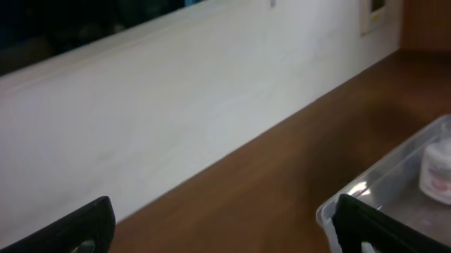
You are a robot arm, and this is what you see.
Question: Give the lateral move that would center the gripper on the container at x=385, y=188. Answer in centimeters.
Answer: right by 27.4

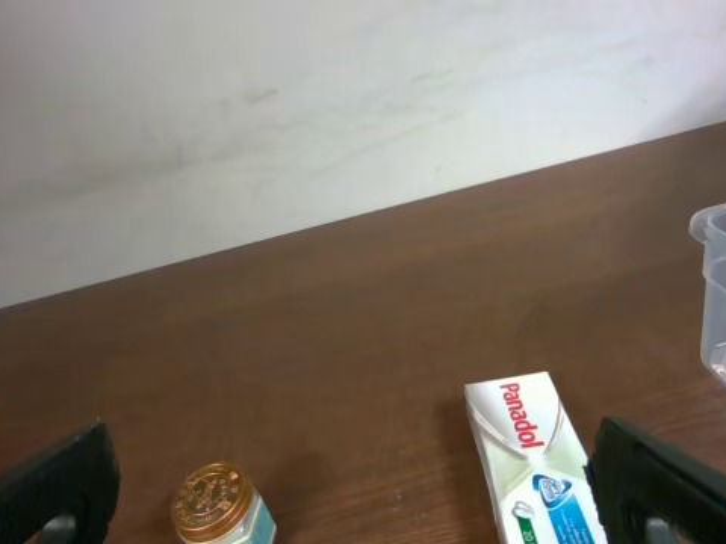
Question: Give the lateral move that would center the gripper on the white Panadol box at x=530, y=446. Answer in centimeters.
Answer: right by 8.8

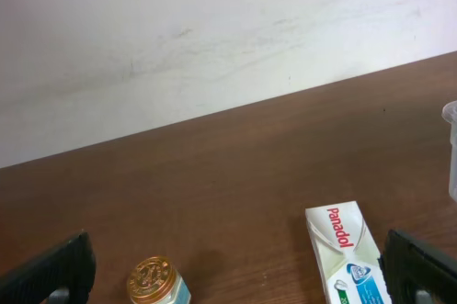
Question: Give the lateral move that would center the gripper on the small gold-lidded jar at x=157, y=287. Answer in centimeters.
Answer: left by 6.4

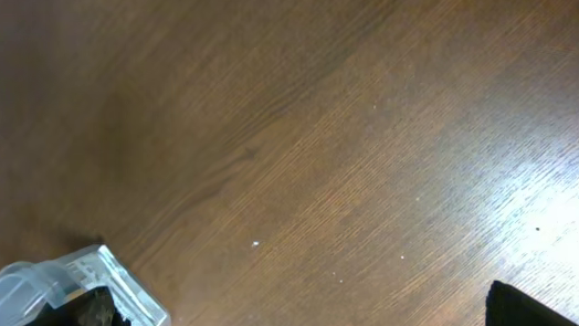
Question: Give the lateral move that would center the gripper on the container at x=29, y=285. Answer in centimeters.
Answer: left by 19.3

